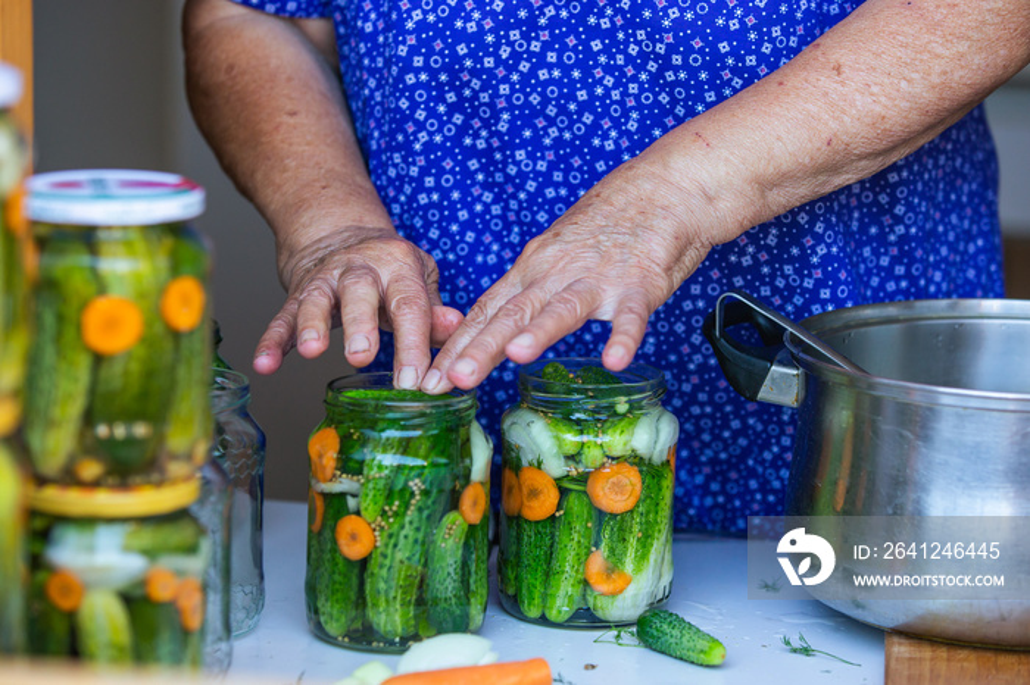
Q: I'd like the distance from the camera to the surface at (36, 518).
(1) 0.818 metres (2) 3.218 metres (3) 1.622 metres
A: (1)
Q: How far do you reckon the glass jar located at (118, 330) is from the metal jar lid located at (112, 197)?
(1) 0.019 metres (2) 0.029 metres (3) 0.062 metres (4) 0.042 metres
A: (3)
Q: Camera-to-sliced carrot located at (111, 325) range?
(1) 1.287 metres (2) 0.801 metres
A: (2)
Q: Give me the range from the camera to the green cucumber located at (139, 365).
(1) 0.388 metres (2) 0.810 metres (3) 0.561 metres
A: (2)
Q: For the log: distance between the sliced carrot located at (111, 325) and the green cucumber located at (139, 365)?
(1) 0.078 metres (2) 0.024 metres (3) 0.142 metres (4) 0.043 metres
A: (2)
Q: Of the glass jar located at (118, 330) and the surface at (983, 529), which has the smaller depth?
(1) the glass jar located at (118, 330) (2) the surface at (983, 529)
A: (1)
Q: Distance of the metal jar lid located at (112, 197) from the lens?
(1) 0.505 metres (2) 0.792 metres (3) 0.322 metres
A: (2)
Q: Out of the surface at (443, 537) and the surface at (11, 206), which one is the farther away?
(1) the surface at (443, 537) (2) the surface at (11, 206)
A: (1)
